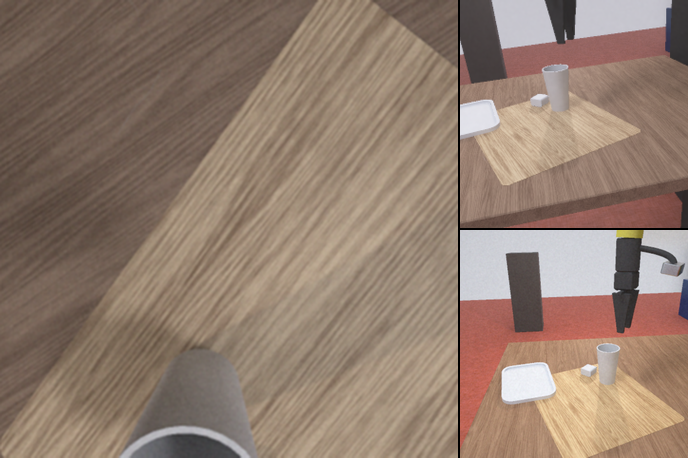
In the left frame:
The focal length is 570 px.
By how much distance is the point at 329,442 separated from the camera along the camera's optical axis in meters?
0.362

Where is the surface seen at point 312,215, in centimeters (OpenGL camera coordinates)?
(5.0, 0.8, -33.8)

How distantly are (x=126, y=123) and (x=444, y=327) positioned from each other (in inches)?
8.98

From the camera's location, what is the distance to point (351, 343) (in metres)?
0.351

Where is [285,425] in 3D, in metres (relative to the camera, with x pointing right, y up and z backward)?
(0.036, -0.125, -0.360)

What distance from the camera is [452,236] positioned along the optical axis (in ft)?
1.114

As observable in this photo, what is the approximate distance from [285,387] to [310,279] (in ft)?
0.234

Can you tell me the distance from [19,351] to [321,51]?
25.7 centimetres

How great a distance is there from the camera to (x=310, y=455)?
0.364 meters

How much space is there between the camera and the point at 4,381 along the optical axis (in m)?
0.357

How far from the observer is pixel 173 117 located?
33.0 cm

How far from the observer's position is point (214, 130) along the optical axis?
331mm

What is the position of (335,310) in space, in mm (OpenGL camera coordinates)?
(65, -50, -348)

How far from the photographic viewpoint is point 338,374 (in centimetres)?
35.5

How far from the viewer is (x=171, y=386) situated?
29.3 cm
